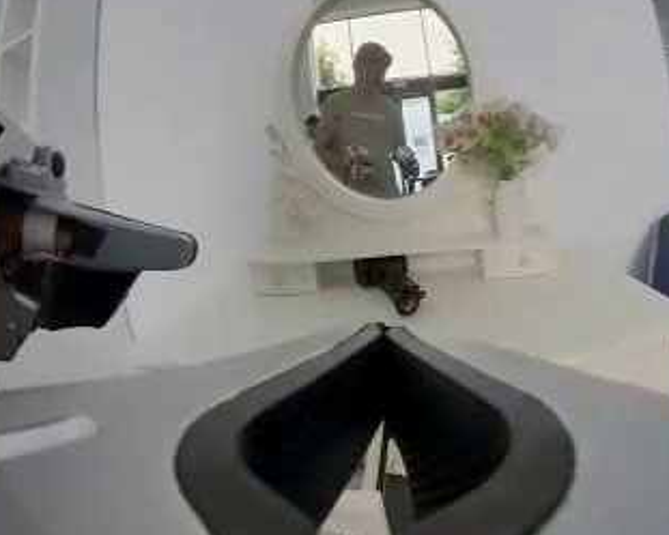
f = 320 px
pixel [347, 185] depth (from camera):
31.7in
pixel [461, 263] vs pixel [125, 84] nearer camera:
pixel [461, 263]
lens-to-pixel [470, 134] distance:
22.6in
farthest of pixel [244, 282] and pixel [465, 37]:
pixel [244, 282]
